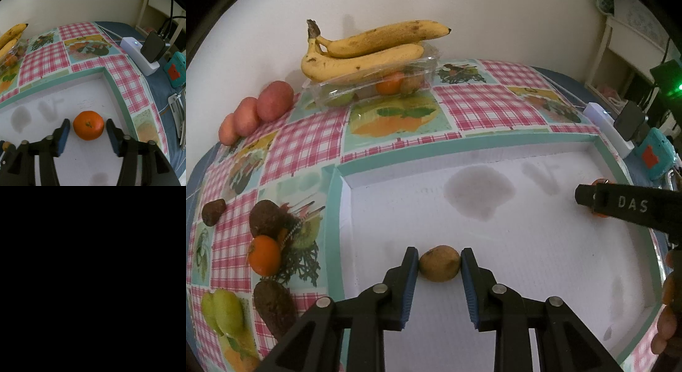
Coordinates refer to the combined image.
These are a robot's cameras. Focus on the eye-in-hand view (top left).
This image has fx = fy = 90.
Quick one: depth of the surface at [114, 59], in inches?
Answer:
6.8in
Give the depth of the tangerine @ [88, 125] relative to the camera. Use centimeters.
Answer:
9.4cm
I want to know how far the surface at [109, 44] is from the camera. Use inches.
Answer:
8.1in
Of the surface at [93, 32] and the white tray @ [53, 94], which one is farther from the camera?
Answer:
the surface at [93, 32]
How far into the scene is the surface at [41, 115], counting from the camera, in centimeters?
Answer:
12.4cm
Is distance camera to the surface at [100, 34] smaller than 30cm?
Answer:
yes
